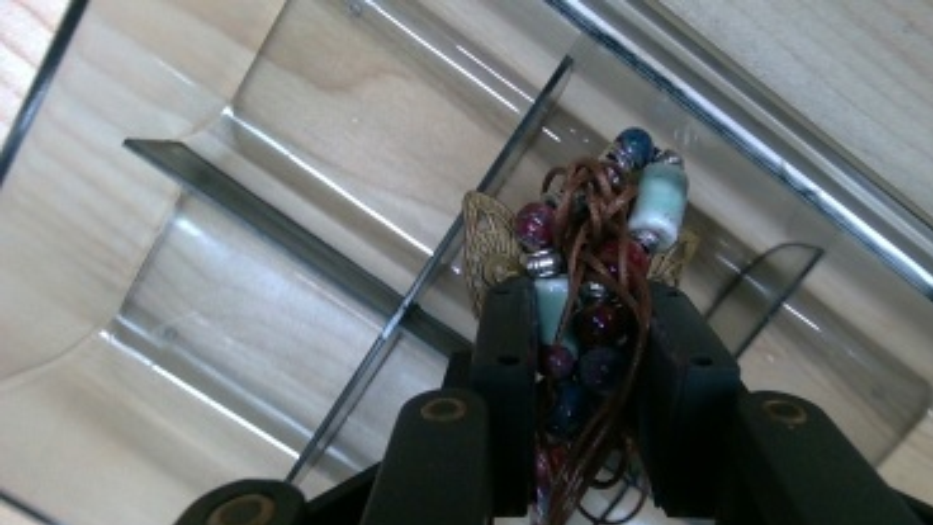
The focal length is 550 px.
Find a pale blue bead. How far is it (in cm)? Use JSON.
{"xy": [662, 186], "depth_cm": 8.9}
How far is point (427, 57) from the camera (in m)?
0.121
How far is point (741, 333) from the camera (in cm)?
13.1
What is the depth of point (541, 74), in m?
0.121
